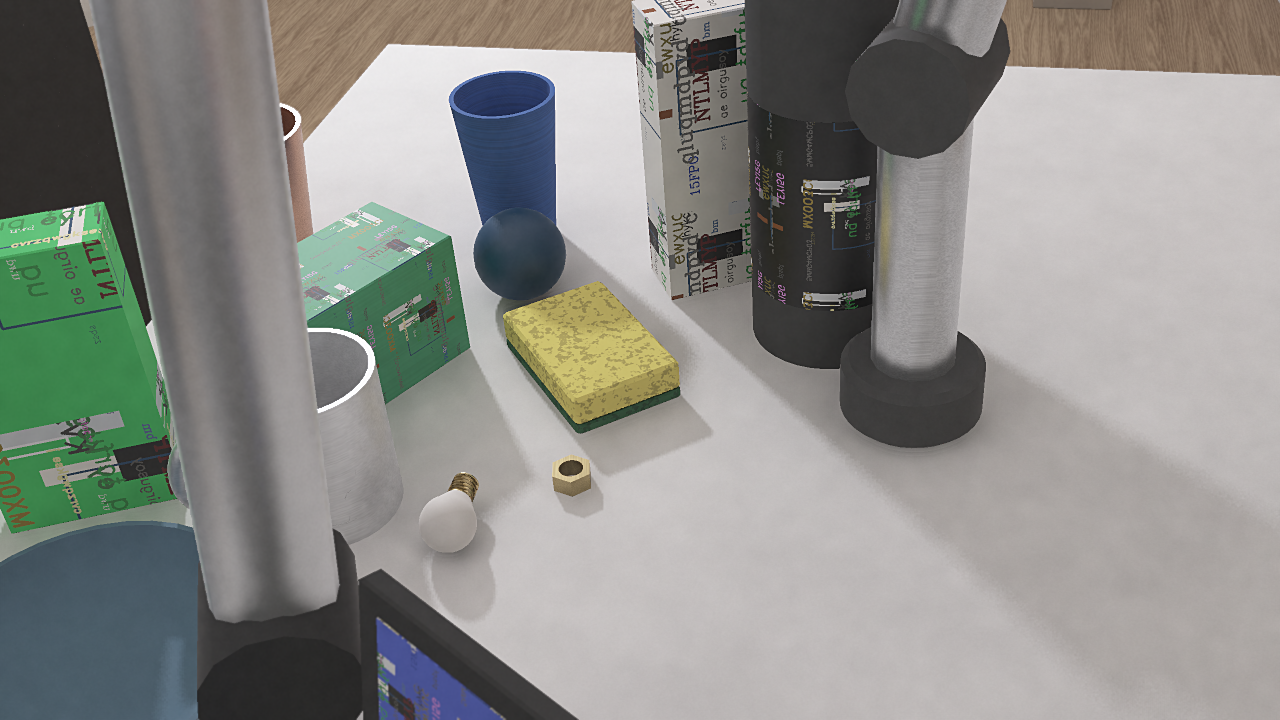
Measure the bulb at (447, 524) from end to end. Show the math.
True span ≈ 3.2 cm
Edge pixels: (446, 552), (449, 487)
Apparent span = sqrt((449 - 446)^2 + (552 - 487)^2) = 65 px
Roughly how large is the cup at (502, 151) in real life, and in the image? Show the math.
True span ≈ 9.0 cm
Edge pixels: (501, 71), (504, 209)
Apparent span = sqrt((504 - 501)^2 + (209 - 71)^2) = 138 px
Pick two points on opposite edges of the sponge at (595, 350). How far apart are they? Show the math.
True span ≈ 7.0 cm
Edge pixels: (544, 392), (636, 319)
Apparent span = sqrt((636 - 544)^2 + (392 - 319)^2) = 117 px
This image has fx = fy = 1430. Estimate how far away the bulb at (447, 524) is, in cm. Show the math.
Distance = focal length * true span / apparent span = 1430 * 3.2 / 65 = 70.4 cm
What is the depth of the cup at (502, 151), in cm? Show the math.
Distance = focal length * true span / apparent span = 1430 * 9.0 / 138 = 93.3 cm
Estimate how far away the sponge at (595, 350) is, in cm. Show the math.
Distance = focal length * true span / apparent span = 1430 * 7.0 / 117 = 85.6 cm
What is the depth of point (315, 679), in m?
0.46
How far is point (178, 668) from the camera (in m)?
0.66
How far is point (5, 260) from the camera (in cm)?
65.9
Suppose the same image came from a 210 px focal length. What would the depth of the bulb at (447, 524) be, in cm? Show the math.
Distance = focal length * true span / apparent span = 210 * 3.2 / 65 = 10.3 cm
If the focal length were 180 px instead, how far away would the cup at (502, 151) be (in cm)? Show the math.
Distance = focal length * true span / apparent span = 180 * 9.0 / 138 = 11.7 cm
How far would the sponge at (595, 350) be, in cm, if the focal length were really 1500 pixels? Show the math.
Distance = focal length * true span / apparent span = 1500 * 7.0 / 117 = 89.7 cm
